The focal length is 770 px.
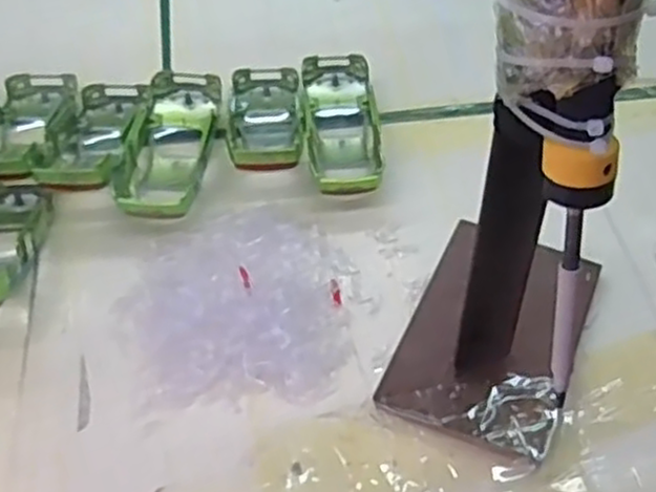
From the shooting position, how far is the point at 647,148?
551 mm

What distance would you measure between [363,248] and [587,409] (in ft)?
0.58

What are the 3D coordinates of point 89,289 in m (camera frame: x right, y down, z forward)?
(-0.150, 0.027, 0.510)

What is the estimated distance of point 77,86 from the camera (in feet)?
2.01

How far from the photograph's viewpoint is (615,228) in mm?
517

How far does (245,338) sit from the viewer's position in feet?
1.54

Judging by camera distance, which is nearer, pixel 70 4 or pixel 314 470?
pixel 314 470

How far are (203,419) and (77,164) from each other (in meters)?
0.23

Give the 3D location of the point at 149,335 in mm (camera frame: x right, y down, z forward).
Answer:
(-106, 53, 481)

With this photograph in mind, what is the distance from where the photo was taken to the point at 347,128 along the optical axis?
587 mm

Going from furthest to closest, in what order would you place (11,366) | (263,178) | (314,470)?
(263,178)
(11,366)
(314,470)

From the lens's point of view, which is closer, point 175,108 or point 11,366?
point 11,366

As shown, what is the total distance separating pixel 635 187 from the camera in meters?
0.53

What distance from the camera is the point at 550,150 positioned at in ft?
0.91

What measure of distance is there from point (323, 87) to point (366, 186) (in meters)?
0.11

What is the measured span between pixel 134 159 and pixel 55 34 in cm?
18.9

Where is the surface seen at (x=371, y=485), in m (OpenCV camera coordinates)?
(0.024, 0.129, 0.420)

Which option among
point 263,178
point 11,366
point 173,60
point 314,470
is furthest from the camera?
point 173,60

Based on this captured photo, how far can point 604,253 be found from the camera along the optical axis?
1.658ft

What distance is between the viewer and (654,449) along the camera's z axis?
422mm

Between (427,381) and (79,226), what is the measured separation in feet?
0.86

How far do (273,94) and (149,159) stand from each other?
0.11 meters
